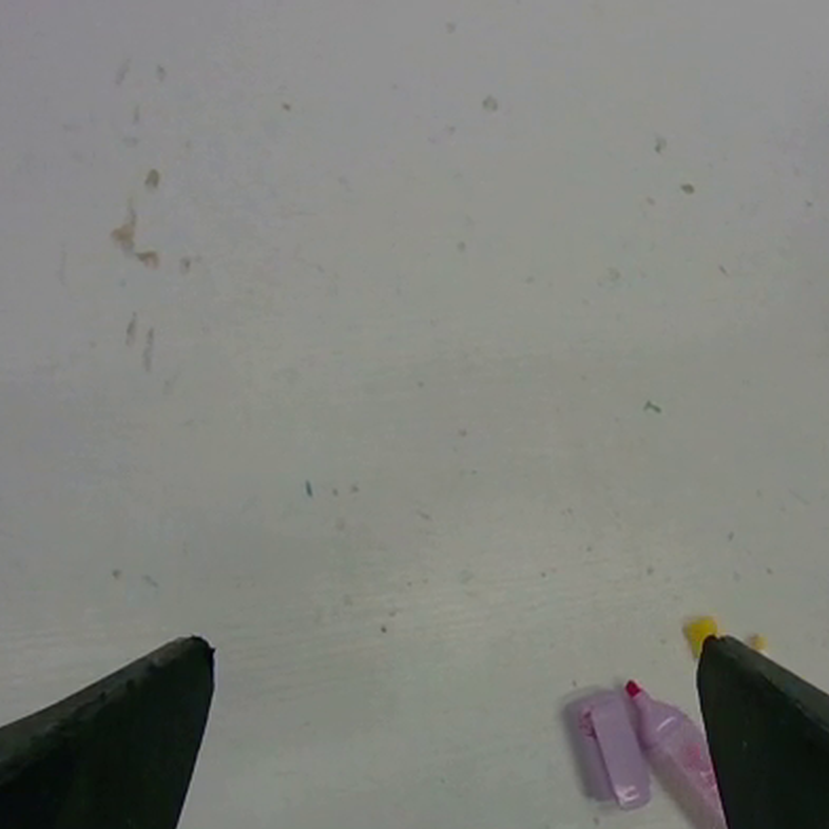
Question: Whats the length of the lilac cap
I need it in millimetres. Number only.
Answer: 44

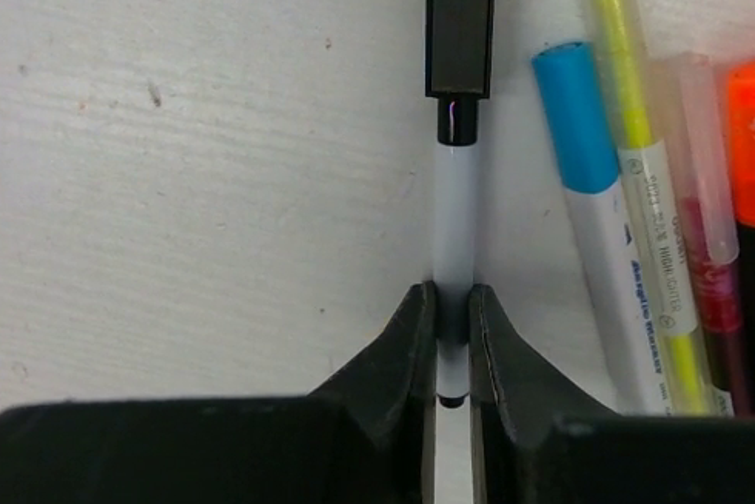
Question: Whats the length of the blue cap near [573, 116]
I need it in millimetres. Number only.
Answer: 31

